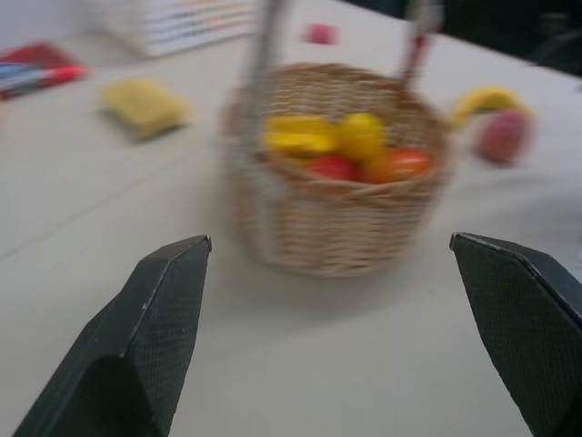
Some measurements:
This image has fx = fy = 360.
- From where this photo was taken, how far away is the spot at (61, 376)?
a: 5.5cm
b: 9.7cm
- a
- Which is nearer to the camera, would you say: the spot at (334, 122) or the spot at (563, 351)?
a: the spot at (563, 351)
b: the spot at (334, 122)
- a
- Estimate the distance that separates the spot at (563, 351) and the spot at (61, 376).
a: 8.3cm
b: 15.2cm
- a
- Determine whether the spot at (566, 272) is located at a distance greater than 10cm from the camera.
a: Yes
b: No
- b
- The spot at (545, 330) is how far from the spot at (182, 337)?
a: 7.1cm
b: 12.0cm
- a
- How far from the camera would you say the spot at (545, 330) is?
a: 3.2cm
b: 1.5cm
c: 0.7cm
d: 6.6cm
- d
